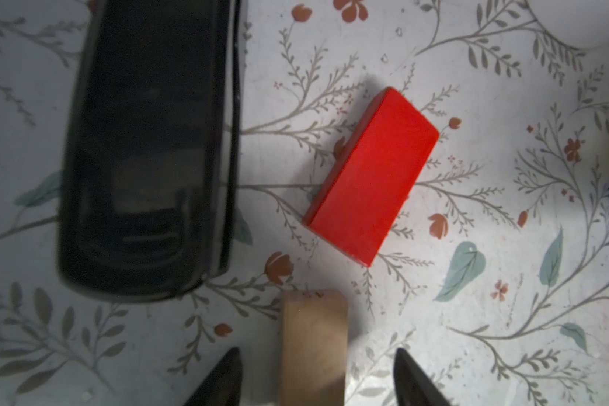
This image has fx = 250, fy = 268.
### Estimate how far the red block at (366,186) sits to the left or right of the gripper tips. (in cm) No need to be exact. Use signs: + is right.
+2

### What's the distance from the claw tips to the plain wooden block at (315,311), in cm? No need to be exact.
2

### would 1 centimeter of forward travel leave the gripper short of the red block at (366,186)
yep

